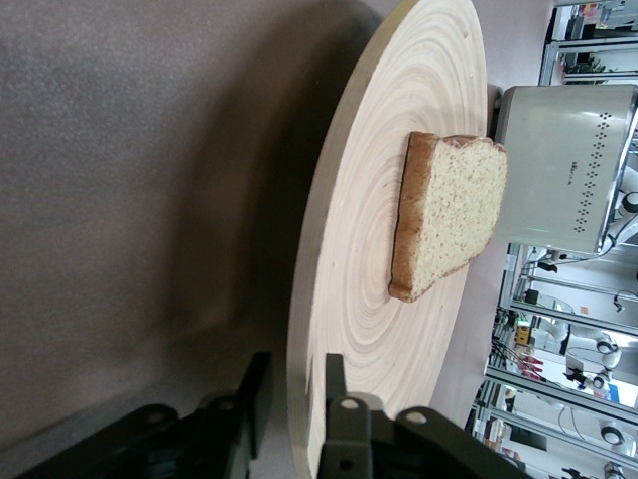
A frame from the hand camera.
### What's the camera's distance to point (81,345)? In centimetres, please. No need to be exact.
Approximately 11 centimeters.

### What is the depth value of point (303,445)? In centimetres, please. No need to be exact.
Approximately 14 centimeters.

### Which one's nearer, point (127,277) or point (482,223)?
Point (127,277).

### Checking: how far is point (504,150) from my camera right now? In centimetres, please. No need to be exact.
Approximately 32 centimeters.

### How far away from the viewer does point (368,332) sit? In centimetres, please. No need to be exact.
Approximately 26 centimeters.

### Please tell me the depth of point (429,109) as seen from the camera. In centimetres, please. No need to be exact.
Approximately 25 centimeters.

### How far is point (368,332) located from point (429,109)? In centimetres, please. No need to be exact.
Approximately 15 centimeters.

